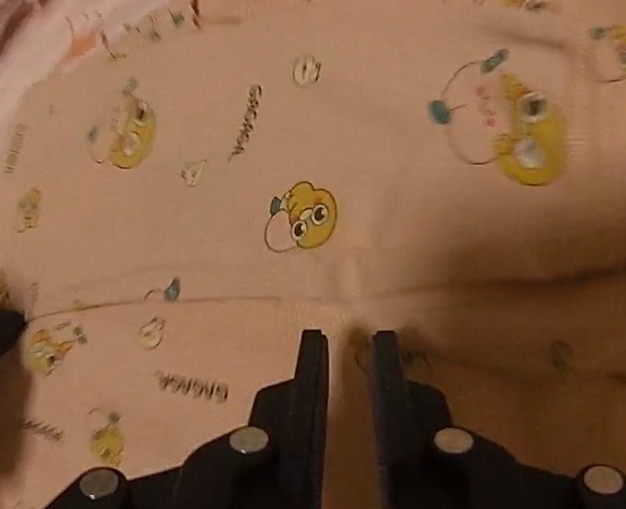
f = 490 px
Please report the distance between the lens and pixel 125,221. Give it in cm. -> The depth is 20.1 centimetres.
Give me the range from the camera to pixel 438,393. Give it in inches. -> 3.8 inches or so.
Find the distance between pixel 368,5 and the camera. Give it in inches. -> Pixel 368,5 sits about 7.1 inches away.
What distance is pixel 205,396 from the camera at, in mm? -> Somewhere near 161 millimetres.
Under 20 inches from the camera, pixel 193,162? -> yes
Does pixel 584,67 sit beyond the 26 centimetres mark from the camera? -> no
